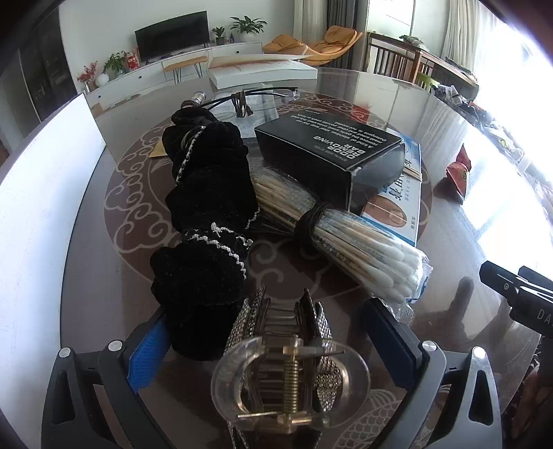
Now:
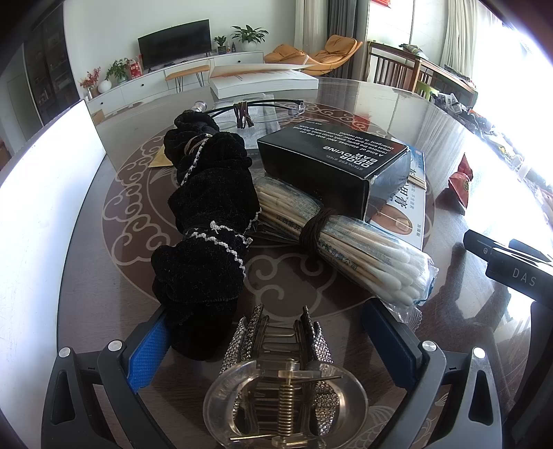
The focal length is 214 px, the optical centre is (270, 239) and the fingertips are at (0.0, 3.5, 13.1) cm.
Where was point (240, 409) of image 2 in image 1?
[244, 390]
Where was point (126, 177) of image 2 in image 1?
[127, 167]
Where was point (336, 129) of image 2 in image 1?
[333, 118]
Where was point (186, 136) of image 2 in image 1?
[182, 130]
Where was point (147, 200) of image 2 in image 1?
[148, 189]
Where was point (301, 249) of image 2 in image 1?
[297, 240]
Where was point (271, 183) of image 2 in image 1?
[267, 175]
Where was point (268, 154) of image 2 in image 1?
[265, 143]
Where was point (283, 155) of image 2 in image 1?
[279, 145]
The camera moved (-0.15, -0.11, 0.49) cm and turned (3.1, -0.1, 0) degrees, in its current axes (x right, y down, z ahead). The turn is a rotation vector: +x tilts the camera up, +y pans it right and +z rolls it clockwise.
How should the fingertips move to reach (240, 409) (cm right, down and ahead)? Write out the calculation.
Same point in image 1: (244, 390)
Lens distortion: too large to triangulate
Estimated depth ~ 5.7 cm
Right of the camera ~ -1.1 cm
Down from the camera ~ 6.0 cm
From the fingertips = (right, down, depth) - fingertips = (-1.1, 6.0, 5.7) - (0.0, 3.5, 13.1) = (-1.1, 2.5, -7.4) cm
Between the fingers? no
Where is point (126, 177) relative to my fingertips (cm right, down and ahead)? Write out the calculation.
Same point in image 1: (127, 167)
Lens distortion: too large to triangulate
Estimated depth ~ 19.5 cm
Right of the camera ~ -16.4 cm
Down from the camera ~ -7.1 cm
From the fingertips = (right, down, depth) - fingertips = (-16.4, -7.1, 19.5) - (0.0, 3.5, 13.1) = (-16.4, -10.6, 6.4) cm
Between the fingers? no
